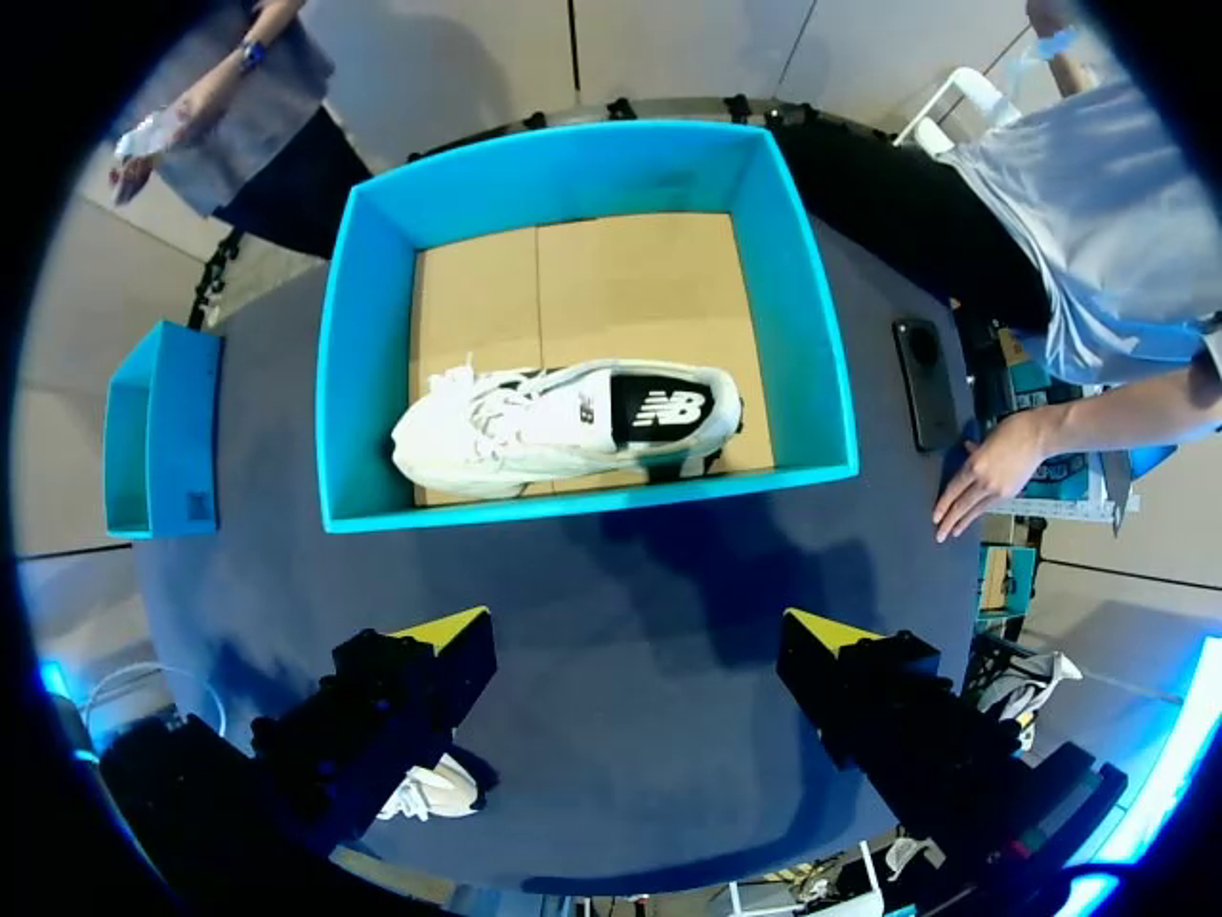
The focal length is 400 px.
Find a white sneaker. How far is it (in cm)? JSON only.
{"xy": [485, 434], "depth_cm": 27.5}
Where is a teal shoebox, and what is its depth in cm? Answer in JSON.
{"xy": [621, 167], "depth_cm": 28.9}
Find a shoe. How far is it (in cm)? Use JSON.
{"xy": [455, 791], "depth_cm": 29.9}
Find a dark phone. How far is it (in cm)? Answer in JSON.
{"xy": [927, 377], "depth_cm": 38.0}
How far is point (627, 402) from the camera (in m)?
0.251
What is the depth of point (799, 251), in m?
0.254
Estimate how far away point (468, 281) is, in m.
0.361
